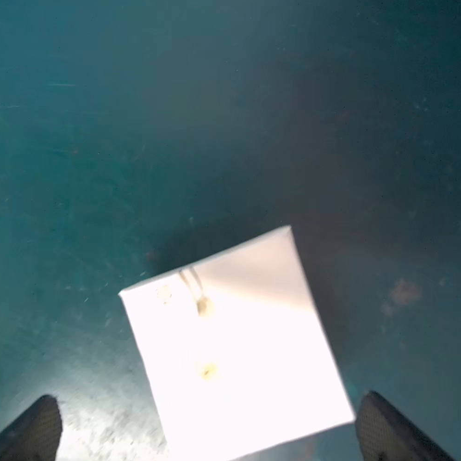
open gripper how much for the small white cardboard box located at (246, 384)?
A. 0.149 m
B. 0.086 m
B. 0.086 m
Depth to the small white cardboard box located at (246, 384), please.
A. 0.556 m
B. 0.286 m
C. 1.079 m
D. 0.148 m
D. 0.148 m
